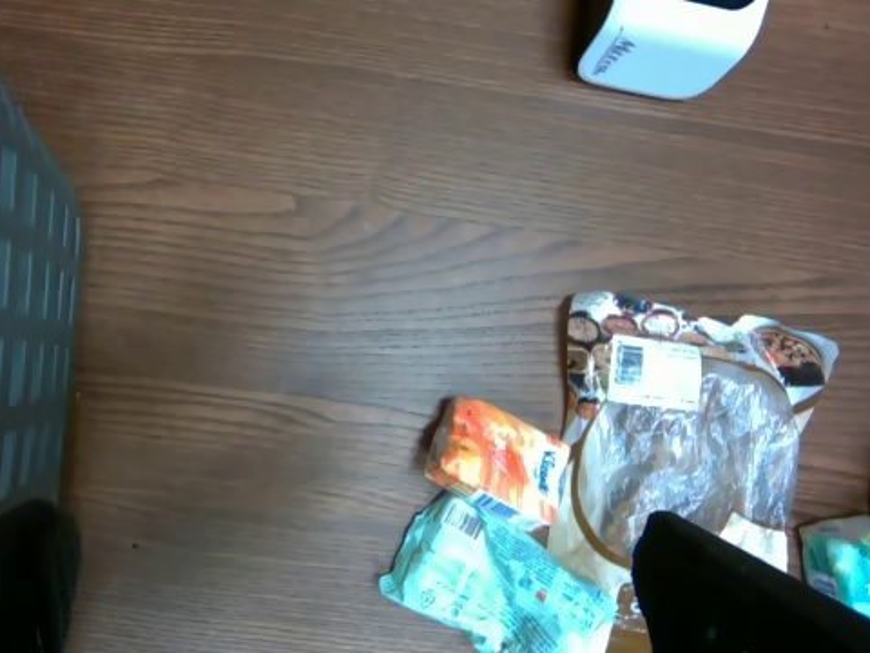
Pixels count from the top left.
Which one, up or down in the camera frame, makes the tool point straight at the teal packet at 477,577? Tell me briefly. Needs to go down.
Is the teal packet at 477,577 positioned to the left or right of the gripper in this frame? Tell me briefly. Easy: right.
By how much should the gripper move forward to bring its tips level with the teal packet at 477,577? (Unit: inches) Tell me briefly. Approx. 6.6 inches.
